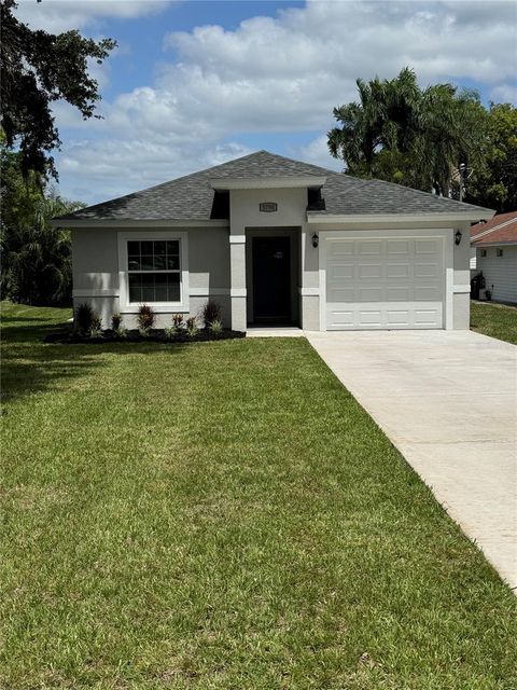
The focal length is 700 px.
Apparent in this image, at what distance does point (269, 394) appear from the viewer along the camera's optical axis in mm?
8930

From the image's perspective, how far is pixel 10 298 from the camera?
31.9 m

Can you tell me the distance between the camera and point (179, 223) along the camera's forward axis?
16.9 m

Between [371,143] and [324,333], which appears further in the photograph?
[371,143]

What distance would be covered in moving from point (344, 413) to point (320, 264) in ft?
30.8

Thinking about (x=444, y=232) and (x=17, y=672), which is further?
(x=444, y=232)

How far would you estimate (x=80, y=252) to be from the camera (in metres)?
17.2

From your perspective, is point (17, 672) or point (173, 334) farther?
point (173, 334)

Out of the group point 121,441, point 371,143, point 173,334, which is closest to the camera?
point 121,441

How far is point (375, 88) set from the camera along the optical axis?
41938 millimetres

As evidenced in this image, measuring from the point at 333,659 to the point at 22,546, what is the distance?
2.19m

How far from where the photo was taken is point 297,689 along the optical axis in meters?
2.89

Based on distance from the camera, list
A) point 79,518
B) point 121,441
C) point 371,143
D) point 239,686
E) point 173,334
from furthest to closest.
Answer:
point 371,143 > point 173,334 > point 121,441 > point 79,518 > point 239,686

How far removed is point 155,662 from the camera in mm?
3072

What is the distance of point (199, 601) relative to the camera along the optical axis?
359 centimetres

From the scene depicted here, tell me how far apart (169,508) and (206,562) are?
0.96 m

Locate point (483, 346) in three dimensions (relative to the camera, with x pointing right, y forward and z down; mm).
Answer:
(4477, 13930, 32)

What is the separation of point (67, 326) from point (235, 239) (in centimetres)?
652

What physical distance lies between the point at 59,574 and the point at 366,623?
1.73 m

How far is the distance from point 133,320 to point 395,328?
6.51 meters

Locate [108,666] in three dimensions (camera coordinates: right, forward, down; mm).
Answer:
(-659, 3062, 1409)

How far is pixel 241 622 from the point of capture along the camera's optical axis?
11.1ft

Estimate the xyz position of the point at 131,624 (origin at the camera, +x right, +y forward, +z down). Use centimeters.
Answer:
(-61, 338, 135)
